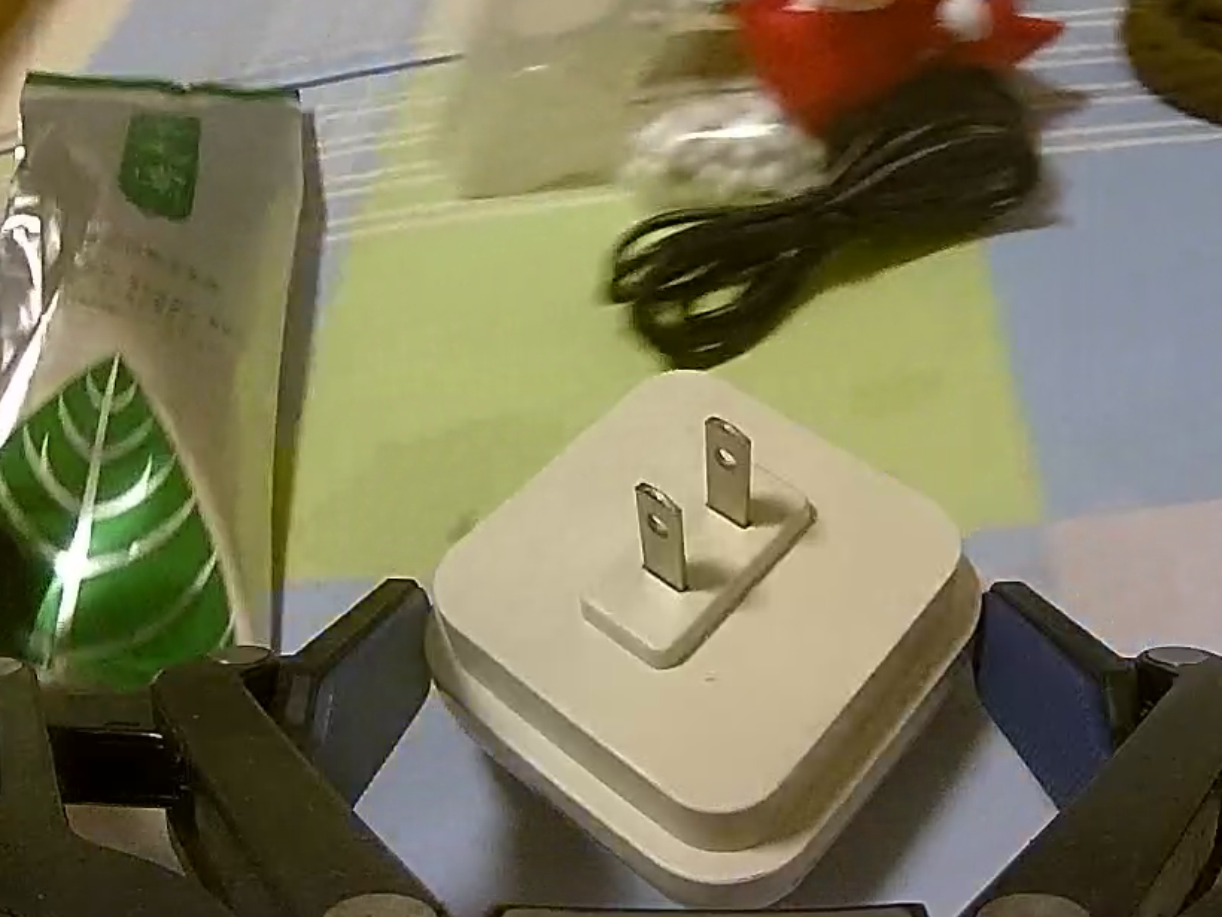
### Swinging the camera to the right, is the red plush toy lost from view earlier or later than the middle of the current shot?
later

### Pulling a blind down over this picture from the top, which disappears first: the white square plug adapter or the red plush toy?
the red plush toy

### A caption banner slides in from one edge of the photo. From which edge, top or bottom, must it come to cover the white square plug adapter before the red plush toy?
bottom

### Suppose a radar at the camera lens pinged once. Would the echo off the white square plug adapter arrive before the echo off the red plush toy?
yes

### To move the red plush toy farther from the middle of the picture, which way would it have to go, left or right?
right

